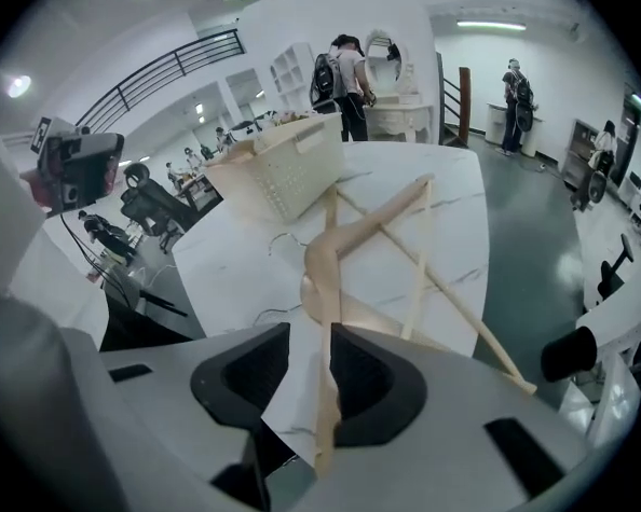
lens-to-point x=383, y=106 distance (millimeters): 1167
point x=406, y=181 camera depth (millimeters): 301
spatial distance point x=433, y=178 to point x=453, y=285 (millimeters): 248
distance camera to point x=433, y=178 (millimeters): 286
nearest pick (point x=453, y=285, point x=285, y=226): point x=453, y=285
